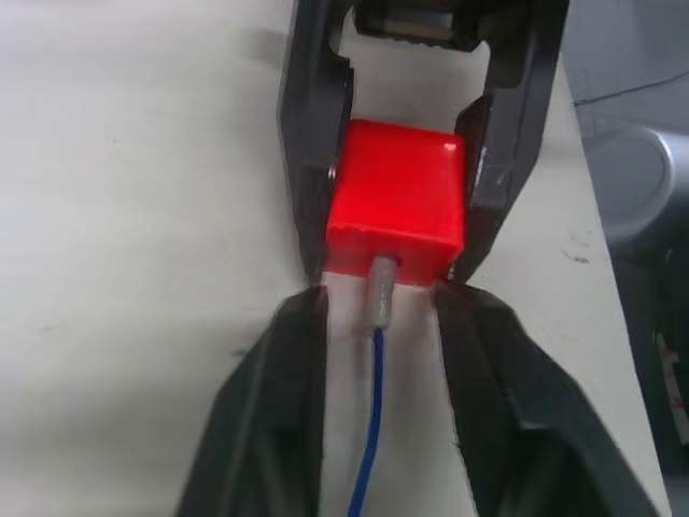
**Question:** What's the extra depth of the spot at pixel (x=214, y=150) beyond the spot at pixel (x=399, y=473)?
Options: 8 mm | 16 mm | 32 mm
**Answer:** 32 mm

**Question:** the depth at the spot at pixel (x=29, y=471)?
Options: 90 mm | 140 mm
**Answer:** 90 mm

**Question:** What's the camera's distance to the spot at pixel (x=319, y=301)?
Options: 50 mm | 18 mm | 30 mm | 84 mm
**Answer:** 84 mm

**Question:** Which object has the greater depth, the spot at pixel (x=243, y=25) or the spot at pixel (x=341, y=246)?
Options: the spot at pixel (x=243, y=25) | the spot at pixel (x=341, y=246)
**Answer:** the spot at pixel (x=243, y=25)

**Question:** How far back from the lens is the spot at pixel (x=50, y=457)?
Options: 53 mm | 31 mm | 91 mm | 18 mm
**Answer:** 91 mm

